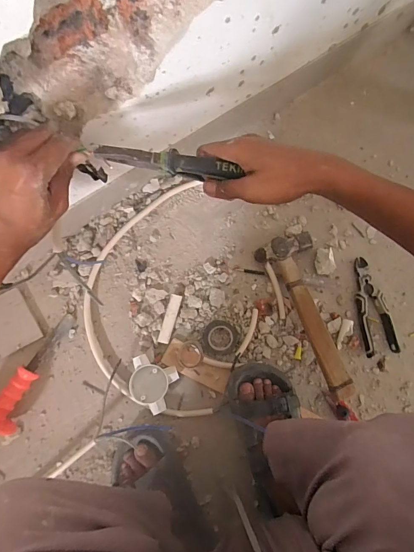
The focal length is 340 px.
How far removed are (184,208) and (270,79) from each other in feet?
0.841

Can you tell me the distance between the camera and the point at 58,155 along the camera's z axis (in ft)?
1.088

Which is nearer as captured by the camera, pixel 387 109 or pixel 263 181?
pixel 263 181

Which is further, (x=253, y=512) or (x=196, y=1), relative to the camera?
(x=253, y=512)

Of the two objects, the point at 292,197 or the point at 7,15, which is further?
the point at 292,197

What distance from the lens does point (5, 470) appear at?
56.6cm

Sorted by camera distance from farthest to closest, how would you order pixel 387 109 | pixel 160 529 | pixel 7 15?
pixel 387 109, pixel 160 529, pixel 7 15

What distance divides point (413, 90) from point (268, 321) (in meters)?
0.581

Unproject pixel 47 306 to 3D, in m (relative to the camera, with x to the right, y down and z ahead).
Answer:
(-0.278, 0.055, 0.604)

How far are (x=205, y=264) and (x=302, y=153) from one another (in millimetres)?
323

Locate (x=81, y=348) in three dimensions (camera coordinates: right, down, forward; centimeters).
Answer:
(-21.7, 12.9, 59.8)

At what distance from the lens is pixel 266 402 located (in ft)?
1.838

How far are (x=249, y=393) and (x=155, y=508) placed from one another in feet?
0.709

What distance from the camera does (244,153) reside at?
1.134 ft

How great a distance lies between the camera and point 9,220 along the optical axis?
328 millimetres

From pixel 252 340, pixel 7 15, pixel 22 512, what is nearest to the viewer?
pixel 22 512

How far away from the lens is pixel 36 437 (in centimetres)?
57.6

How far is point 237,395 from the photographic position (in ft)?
1.842

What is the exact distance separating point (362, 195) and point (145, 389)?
1.499 ft

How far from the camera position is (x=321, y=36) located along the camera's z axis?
0.528 metres

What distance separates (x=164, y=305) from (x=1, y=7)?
0.444m

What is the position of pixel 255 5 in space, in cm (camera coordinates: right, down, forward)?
(5.4, -29.4, 37.4)

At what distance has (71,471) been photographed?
572 mm
